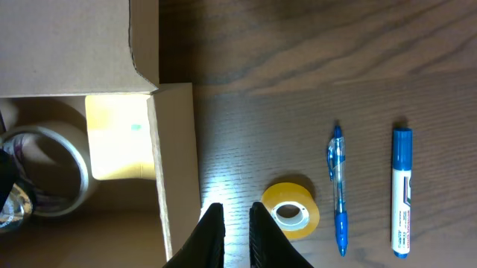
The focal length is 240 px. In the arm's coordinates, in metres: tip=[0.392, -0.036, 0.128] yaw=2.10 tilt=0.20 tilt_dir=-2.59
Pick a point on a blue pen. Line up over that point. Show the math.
Blue pen: at (337, 150)
Going straight down, the gripper lands at: (237, 135)
Error right in the picture ≈ 0.093 m
Error up in the picture ≈ -0.011 m
Picture right, in the arm's axes = (cos(yaw), sin(yaw)) = (cos(2.10), sin(2.10)) = (-0.505, 0.863)
Picture up, in the arm's axes = (-sin(yaw), cos(yaw)) = (-0.863, -0.505)
Move = error right × picture right + error up × picture up = 0.093 × (-0.505, 0.863) + (-0.011) × (-0.863, -0.505) = (-0.037, 0.086) m
New position = tip + move = (0.392, -0.036) + (-0.037, 0.086) = (0.355, 0.050) m
Length of the move = √((-0.037)² + 0.086²) = 0.094 m
Lined up before moving (within 0.02 m)? 0.094 ≥ 0.02, so no
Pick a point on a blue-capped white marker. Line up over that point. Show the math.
Blue-capped white marker: at (401, 133)
Going straight down, the gripper lands at: (237, 135)
Error right in the picture ≈ 0.146 m
Error up in the picture ≈ 0.006 m
Picture right, in the arm's axes = (cos(yaw), sin(yaw)) = (cos(2.10), sin(2.10)) = (-0.505, 0.863)
Picture up, in the arm's axes = (-sin(yaw), cos(yaw)) = (-0.863, -0.505)
Move = error right × picture right + error up × picture up = 0.146 × (-0.505, 0.863) + 0.006 × (-0.863, -0.505) = (-0.079, 0.123) m
New position = tip + move = (0.392, -0.036) + (-0.079, 0.123) = (0.313, 0.087) m
Length of the move = √((-0.079)² + 0.123²) = 0.146 m
Lined up before moving (within 0.02 m)? 0.146 ≥ 0.02, so no
